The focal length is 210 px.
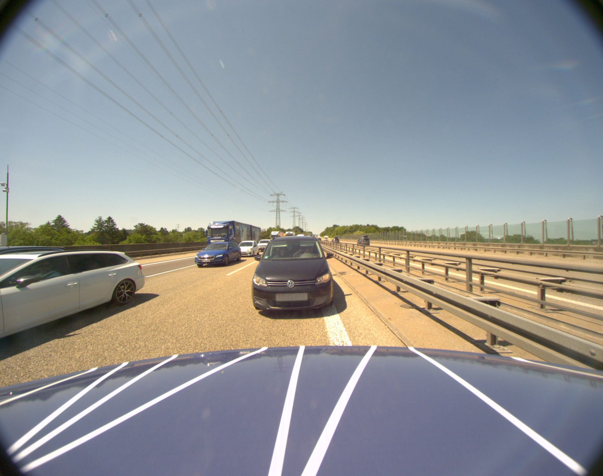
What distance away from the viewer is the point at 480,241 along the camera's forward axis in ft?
94.3

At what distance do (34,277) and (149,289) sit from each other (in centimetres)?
380

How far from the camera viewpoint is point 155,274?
1094 centimetres

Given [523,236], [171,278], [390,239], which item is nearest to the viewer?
[171,278]

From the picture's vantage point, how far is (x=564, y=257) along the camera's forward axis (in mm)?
18847

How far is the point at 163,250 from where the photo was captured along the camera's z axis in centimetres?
2336

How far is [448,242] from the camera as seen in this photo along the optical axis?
35049 millimetres

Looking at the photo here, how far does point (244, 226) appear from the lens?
2960 centimetres

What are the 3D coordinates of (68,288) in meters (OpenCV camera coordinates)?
(-4.50, 0.92, 4.07)

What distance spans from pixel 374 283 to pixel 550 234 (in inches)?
1019

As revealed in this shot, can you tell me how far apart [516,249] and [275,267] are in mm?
29300

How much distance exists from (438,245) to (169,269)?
38.6 meters

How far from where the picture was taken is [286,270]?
4.54 metres

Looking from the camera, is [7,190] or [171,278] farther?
[7,190]

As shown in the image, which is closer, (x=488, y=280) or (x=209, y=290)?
(x=488, y=280)

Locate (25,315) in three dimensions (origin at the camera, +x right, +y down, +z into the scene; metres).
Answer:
(-4.44, 1.19, 3.39)

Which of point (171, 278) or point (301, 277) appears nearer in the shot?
point (301, 277)

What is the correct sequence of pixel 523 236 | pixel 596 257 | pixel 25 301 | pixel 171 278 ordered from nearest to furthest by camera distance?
pixel 25 301, pixel 171 278, pixel 596 257, pixel 523 236

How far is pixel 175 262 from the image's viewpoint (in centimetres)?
1709

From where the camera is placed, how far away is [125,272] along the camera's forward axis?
18.1ft

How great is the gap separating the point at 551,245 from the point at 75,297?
32.8 m

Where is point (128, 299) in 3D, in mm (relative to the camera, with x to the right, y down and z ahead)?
(-4438, 1501, 5393)

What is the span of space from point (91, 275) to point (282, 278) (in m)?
4.27
